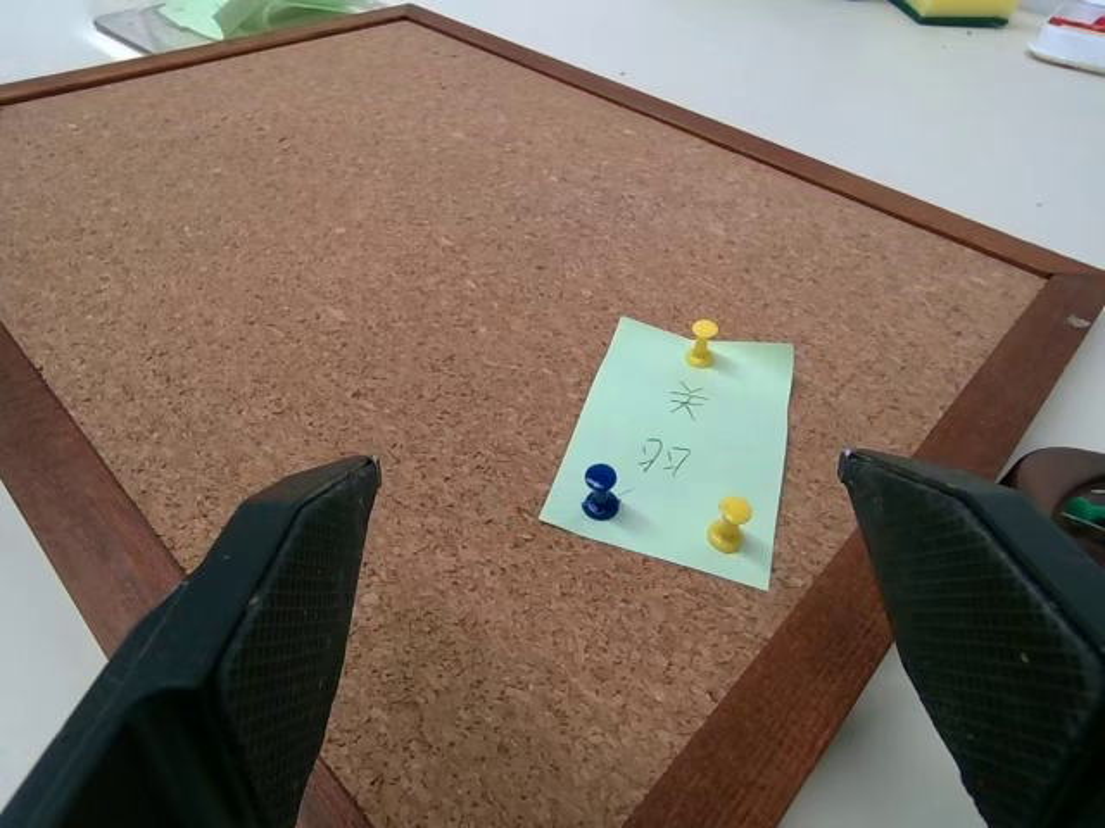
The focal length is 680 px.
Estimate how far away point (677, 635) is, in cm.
13.4
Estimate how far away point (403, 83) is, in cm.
32.7
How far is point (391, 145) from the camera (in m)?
0.276
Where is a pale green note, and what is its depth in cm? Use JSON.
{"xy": [677, 444], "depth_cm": 16.8}
